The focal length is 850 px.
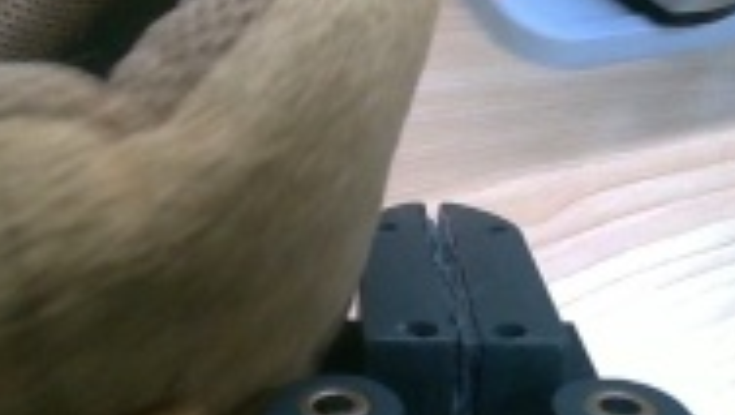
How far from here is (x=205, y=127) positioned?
6.7 centimetres

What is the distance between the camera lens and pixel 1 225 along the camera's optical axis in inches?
2.35

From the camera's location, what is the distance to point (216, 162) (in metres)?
0.07

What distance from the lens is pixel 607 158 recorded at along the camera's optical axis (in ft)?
0.90

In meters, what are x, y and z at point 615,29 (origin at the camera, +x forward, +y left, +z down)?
(0.305, -0.087, -0.062)

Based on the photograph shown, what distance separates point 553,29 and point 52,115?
255 mm

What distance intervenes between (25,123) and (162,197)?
0.01 metres

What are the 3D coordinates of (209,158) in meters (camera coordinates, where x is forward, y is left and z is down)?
(0.067, 0.012, -0.004)

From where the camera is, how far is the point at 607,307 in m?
0.23

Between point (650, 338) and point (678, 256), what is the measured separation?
3.5cm

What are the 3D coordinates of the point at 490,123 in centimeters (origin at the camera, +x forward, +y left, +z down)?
(27.3, -3.9, -2.6)

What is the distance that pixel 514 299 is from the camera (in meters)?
0.09

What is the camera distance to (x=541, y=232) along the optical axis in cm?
24.5

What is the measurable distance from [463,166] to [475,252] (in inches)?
5.98

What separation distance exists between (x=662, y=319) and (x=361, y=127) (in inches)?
7.01

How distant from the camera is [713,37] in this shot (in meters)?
0.33

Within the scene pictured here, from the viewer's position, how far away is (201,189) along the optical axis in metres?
0.07

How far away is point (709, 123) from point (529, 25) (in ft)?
0.23
